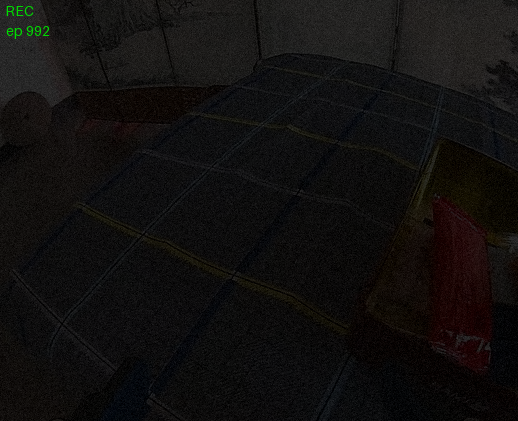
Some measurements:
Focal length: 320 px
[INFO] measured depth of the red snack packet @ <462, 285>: 15.4 centimeters
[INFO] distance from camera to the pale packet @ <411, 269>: 18.3 centimeters
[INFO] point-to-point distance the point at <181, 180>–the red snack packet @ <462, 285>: 28.0 centimeters
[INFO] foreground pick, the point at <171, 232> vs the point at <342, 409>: the point at <342, 409>
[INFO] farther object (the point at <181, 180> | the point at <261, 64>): the point at <261, 64>
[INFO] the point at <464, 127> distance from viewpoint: 40.5 centimeters
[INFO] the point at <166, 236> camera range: 27.3 centimeters
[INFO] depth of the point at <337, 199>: 28.8 centimeters
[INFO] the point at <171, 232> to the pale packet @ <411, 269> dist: 19.9 centimeters
